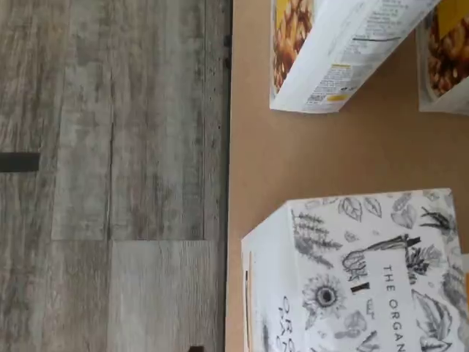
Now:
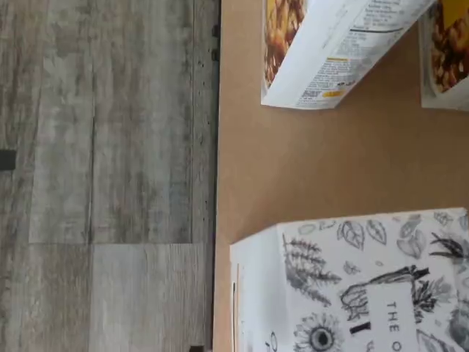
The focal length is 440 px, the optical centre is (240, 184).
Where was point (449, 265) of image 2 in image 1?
[438, 235]
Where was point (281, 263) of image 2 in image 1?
[290, 234]
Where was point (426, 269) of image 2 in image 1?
[418, 238]
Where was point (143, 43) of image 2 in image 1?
[158, 53]
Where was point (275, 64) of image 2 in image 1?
[284, 71]
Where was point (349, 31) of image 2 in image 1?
[352, 40]
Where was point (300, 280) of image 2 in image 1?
[307, 247]
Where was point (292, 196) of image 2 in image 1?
[298, 193]
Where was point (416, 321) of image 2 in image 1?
[410, 282]
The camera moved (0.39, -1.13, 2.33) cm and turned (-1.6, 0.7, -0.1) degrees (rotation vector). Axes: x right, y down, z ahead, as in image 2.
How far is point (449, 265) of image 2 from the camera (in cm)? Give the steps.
Same point in image 1: (438, 235)
Lens distortion: small
With the camera's turn undone = (438, 235) rotated by (1.6, -0.7, 0.1) degrees = (431, 223)
Disparity in y = 223 - 265 = -42 px
Pixels from centre = 223 - 184 = 39 px
Depth = (focal length * move down - pixels from centre * move ahead) / disparity = (440 * (-1.13) - 39 * 2.33) / (-42) = (-497.2 - 90.87) / (-42) = -588.07 / (-42) = 14.0 cm
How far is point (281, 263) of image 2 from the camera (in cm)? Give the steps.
Same point in image 1: (290, 234)
Lens distortion: small
With the camera's turn undone = (290, 234) rotated by (1.6, -0.7, 0.1) degrees = (284, 222)
Disparity in y = 222 - 263 = -41 px
Pixels from centre = 222 - 184 = 38 px
Depth = (focal length * move down - pixels from centre * move ahead) / disparity = (440 * (-1.13) - 38 * 2.33) / (-41) = (-497.2 - 88.54) / (-41) = -585.74 / (-41) = 14.3 cm
